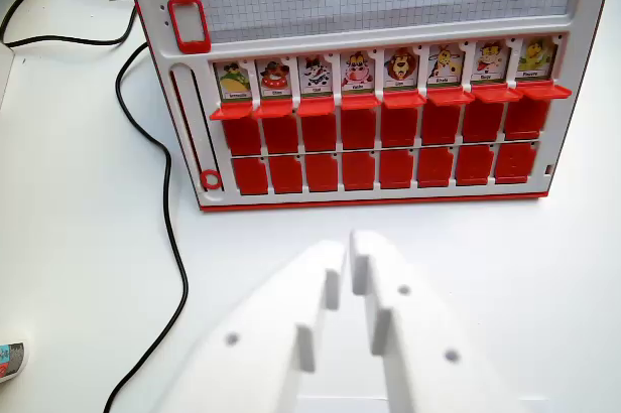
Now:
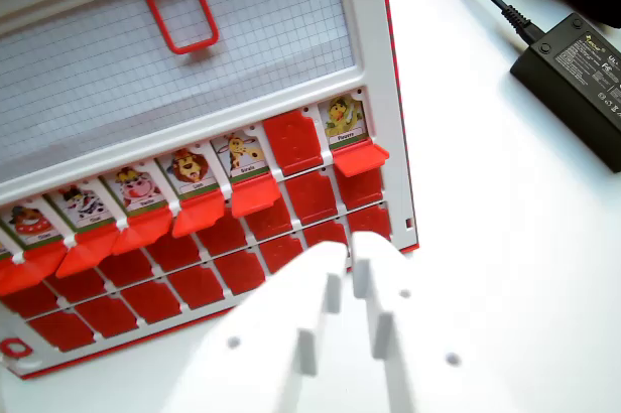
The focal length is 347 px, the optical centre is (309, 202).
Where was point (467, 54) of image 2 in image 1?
[620, 54]
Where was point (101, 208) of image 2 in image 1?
[325, 81]
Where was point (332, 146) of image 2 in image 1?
[517, 79]
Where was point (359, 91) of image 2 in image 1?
[560, 36]
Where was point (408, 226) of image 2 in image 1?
[547, 172]
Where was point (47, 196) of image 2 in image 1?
[298, 59]
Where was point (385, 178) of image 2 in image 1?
[547, 120]
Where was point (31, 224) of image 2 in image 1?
[274, 79]
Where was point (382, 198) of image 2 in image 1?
[537, 138]
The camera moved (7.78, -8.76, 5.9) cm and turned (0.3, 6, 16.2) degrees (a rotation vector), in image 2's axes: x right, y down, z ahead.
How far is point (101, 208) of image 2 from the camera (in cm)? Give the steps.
Match in image 1: (325, 81)
Lens distortion: small
With the camera's turn undone = (325, 81) rotated by (-0.3, -6, -16.2) degrees = (255, 88)
Shift in x = 255 − 101 = 154 px
Pixels from centre = 255 − 309 = -54 px
Depth = (focal length × move right − pixels from centre × move ahead) / shift = (347 × 7.78 − (-54) × 5.9) / 154 = (2699.66 − (-318.6)) / 154 = 3018.26 / 154 = 19.6 cm
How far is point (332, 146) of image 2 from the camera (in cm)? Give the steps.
Match in image 1: (517, 79)
Lens distortion: small
With the camera's turn undone = (517, 79) rotated by (-0.3, -6, -16.2) degrees = (431, 41)
Shift in y = 41 − 146 = -105 px
Pixels from centre = 41 − 202 = -161 px
Depth = (focal length × move down − pixels from centre × move ahead) / shift = (347 × (-8.76) − (-161) × 5.9) / (-105) = (-3039.72 − (-949.9)) / (-105) = -2089.82 / (-105) = 19.9 cm
